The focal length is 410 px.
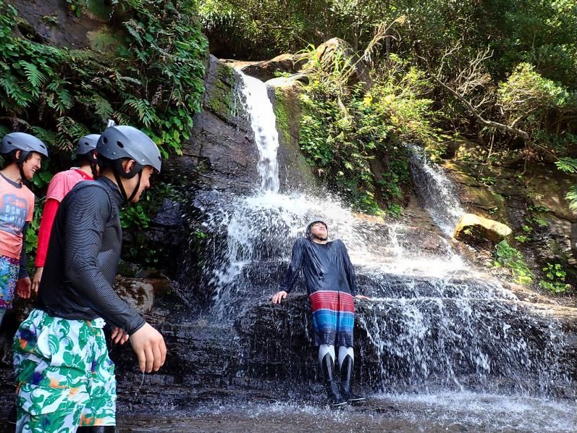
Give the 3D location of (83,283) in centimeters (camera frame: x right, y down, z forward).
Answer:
(-78, 25, 156)

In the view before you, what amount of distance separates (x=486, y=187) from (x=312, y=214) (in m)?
6.82

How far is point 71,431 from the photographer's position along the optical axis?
161cm

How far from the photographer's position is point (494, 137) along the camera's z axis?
14.1 m

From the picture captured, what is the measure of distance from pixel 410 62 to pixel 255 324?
40.4 ft

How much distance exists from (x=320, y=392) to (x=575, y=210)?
10963 millimetres

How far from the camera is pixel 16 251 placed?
10.1 feet

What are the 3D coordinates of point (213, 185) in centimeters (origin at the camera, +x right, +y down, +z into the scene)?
(-152, -62, 830)

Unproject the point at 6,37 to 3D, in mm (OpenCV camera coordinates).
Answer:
(-3958, -2518, 5781)

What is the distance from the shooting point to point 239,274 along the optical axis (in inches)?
247

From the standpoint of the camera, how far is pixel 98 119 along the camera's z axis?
6540mm

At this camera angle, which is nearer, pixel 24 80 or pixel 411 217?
pixel 24 80

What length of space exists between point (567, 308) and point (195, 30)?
816cm

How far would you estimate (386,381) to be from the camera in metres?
4.59

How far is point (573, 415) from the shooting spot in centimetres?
405

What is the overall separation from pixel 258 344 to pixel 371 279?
215 cm

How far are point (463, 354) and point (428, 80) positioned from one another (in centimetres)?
957

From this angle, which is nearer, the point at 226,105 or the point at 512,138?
the point at 226,105

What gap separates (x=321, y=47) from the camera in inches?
507

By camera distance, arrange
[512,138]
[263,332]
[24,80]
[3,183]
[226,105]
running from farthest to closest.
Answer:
1. [512,138]
2. [226,105]
3. [24,80]
4. [263,332]
5. [3,183]

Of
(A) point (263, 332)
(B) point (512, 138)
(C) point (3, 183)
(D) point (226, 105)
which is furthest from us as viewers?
(B) point (512, 138)

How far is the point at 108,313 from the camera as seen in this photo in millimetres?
1561

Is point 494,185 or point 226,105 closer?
point 226,105
